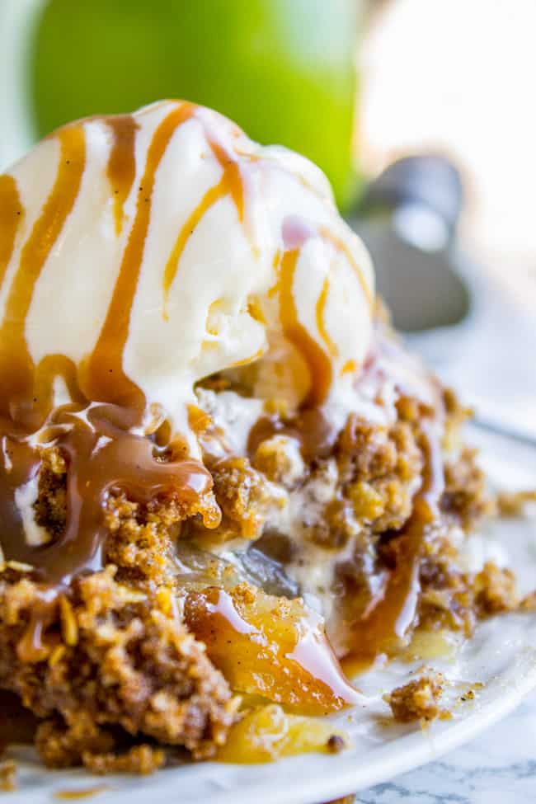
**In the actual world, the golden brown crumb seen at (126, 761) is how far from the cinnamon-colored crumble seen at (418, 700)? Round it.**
about 5 cm

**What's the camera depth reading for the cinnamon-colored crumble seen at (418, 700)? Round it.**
about 27 cm

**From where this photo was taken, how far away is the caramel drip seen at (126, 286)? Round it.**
about 28 cm

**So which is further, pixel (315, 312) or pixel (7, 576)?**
pixel (315, 312)

